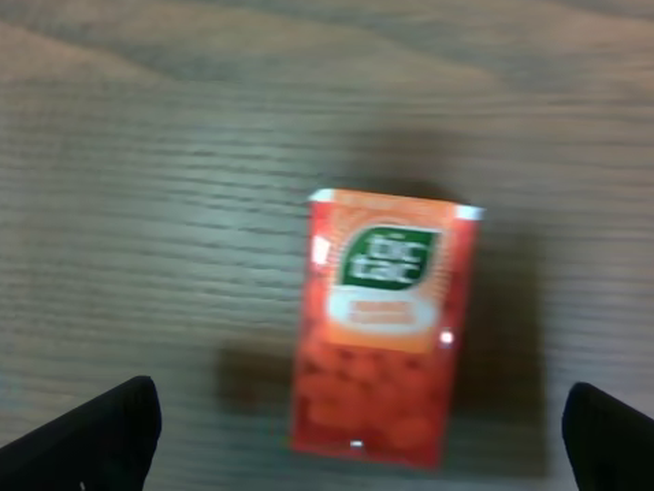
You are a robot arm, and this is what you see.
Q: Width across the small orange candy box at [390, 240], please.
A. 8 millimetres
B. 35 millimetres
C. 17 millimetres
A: B
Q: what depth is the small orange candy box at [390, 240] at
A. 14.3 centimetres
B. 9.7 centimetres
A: B
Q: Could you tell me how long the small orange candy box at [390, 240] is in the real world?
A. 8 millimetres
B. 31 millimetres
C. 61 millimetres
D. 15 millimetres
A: C
